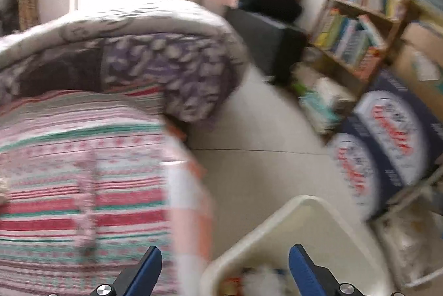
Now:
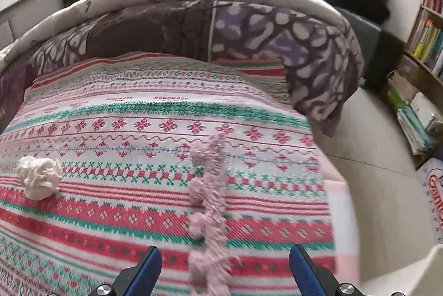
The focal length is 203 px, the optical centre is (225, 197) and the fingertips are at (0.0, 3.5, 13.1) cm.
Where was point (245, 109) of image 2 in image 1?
[115, 126]
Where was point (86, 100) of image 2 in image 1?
[19, 136]
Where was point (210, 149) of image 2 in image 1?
[90, 157]
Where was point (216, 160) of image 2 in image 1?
[93, 163]
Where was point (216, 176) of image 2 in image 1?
[92, 172]
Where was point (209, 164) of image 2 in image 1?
[88, 166]
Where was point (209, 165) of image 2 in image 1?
[88, 167]
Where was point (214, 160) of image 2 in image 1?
[91, 163]
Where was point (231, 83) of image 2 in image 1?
[113, 108]
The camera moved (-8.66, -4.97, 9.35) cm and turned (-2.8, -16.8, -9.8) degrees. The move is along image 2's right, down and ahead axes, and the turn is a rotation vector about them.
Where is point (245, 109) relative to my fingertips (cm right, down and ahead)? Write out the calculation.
In image 1: (115, 126)
Lens distortion: too large to triangulate
Estimated depth ≈ 20.3 cm
Right of the camera ≈ 2.2 cm
Down from the camera ≈ -9.4 cm
Offset = (right, down, depth) − fingertips = (2.2, -9.4, 20.3) − (0.0, 3.5, 13.1) = (2.2, -12.9, 7.2) cm
If I closed now, would that point be between the fingertips? no
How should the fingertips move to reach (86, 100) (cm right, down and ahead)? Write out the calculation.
In image 1: (19, 136)
Lens distortion: too large to triangulate
Estimated depth ≈ 20.9 cm
Right of the camera ≈ -19.4 cm
Down from the camera ≈ -13.4 cm
Offset = (right, down, depth) − fingertips = (-19.4, -13.4, 20.9) − (0.0, 3.5, 13.1) = (-19.4, -16.9, 7.8) cm
If I closed now, would that point be between the fingertips? no
